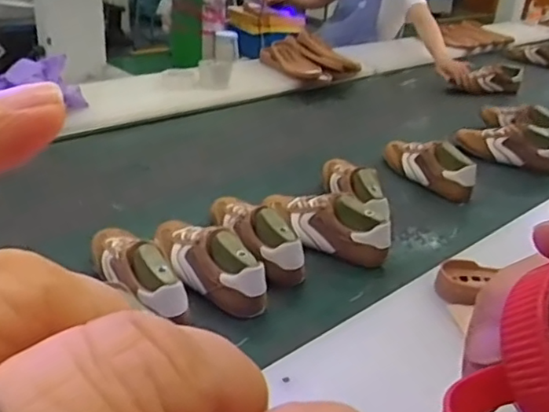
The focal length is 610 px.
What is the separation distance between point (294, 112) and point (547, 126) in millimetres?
750

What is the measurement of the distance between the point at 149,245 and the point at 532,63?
7.541ft

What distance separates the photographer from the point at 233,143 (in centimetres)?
169.1

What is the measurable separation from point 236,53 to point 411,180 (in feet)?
3.54

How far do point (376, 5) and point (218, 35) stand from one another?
0.75 meters

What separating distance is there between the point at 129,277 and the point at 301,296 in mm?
286

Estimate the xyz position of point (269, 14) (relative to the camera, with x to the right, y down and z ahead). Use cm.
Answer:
(-2.1, -73.3, 233.0)

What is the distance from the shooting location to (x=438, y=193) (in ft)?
4.44

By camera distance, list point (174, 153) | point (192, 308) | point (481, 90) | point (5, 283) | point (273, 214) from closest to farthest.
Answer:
point (5, 283), point (192, 308), point (273, 214), point (174, 153), point (481, 90)

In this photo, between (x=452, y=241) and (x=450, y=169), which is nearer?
(x=452, y=241)

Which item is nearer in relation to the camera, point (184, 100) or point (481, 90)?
point (184, 100)

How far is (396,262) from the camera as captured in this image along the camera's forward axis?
1043 mm

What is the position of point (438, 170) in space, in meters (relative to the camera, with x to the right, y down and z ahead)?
(0.363, -0.079, 1.323)

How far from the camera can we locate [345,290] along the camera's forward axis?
996 millimetres

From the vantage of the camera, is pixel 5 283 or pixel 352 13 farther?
pixel 352 13

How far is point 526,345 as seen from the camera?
0.475ft

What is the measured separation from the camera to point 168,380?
0.225 feet

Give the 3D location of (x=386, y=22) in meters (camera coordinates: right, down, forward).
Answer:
(0.502, -0.826, 2.706)

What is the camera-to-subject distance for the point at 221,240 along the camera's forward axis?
35.96 inches

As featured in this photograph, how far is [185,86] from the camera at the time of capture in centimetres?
175.6

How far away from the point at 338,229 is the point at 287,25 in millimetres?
1405

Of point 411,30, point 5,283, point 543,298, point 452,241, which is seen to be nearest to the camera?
point 5,283

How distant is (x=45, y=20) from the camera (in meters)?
1.62
